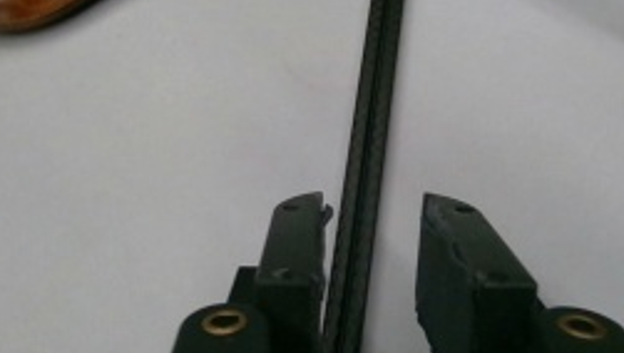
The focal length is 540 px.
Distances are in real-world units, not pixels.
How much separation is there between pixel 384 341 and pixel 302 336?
6.5 centimetres

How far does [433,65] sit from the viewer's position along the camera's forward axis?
179 millimetres

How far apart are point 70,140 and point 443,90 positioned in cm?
12.4

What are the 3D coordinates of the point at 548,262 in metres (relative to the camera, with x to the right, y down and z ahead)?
(0.062, 0.022, 0.139)

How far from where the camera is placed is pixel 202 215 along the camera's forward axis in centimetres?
16.0

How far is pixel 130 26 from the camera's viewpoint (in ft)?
0.680

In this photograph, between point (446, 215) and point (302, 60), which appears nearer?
point (446, 215)

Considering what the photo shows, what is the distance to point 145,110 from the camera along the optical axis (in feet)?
0.605

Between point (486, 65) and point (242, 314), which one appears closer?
point (242, 314)

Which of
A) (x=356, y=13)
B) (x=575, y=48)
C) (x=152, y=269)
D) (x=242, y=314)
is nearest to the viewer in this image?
(x=242, y=314)

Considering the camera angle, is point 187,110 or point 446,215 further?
point 187,110

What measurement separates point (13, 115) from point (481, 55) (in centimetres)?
16.2

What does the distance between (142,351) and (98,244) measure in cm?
3.7

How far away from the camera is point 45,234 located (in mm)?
163

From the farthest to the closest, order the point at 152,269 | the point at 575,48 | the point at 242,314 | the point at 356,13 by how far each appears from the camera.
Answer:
1. the point at 356,13
2. the point at 575,48
3. the point at 152,269
4. the point at 242,314

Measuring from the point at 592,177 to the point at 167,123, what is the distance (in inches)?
5.16

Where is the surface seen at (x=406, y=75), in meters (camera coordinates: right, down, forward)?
(0.031, -0.033, 0.178)

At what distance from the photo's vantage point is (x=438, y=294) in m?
0.088

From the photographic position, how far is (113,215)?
16.4 cm

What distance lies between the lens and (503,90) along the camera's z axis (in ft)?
0.557

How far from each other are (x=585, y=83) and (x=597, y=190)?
0.038m

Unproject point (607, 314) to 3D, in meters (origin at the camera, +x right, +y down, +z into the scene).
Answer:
(0.073, 0.034, 0.130)

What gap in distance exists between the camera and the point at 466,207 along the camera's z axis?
0.312 ft
